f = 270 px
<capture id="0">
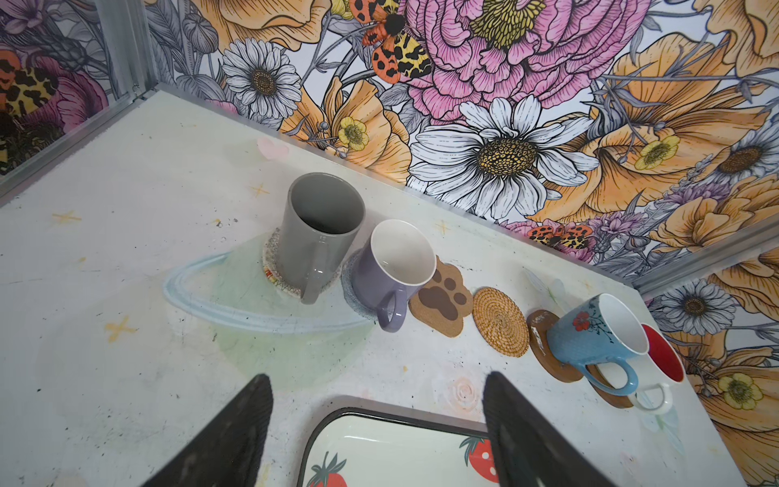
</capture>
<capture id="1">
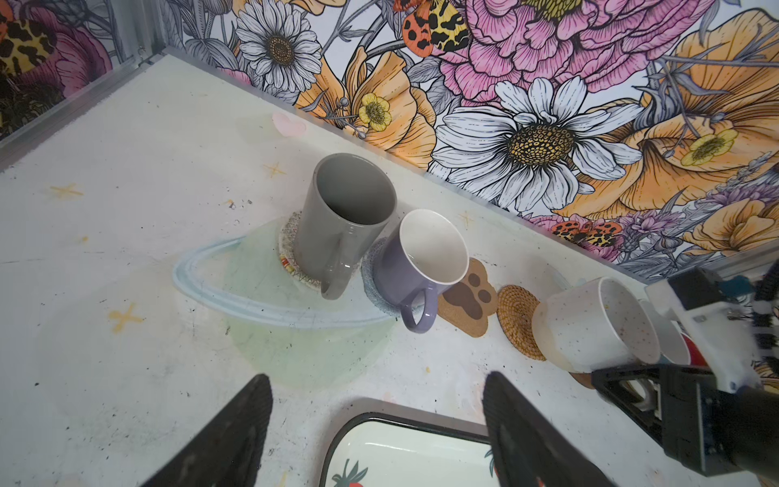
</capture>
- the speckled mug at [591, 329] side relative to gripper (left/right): Right
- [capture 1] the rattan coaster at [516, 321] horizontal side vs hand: Right
